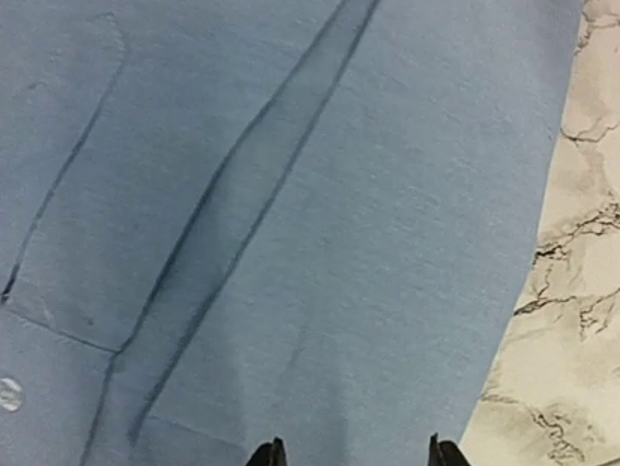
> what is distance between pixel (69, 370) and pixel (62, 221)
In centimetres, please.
about 5.3 cm
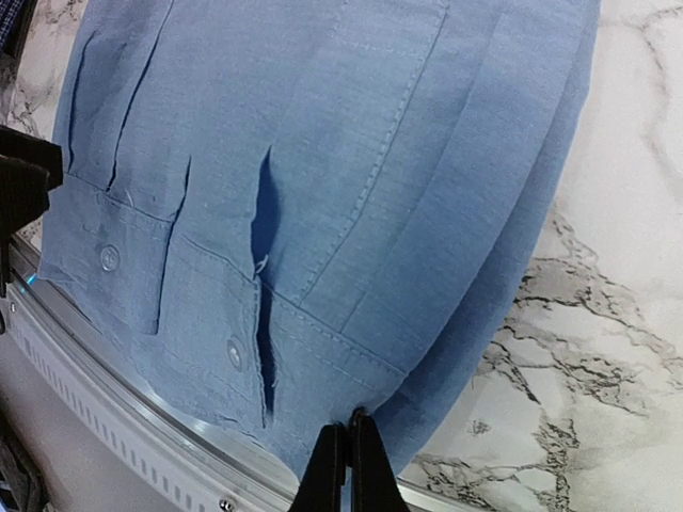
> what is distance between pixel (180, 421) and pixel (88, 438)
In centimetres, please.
about 15.1 cm
